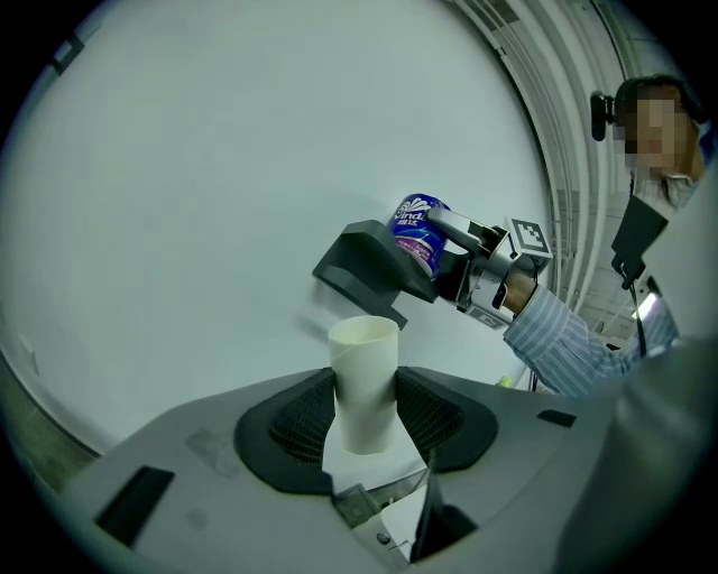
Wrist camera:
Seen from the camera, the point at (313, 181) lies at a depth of 220 millimetres.
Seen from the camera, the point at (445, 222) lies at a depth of 208 millimetres.
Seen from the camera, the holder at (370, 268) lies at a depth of 294 millimetres.
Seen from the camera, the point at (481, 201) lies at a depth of 412 millimetres.
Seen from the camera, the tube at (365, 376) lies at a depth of 85 millimetres.
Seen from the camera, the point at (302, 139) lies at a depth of 193 millimetres.
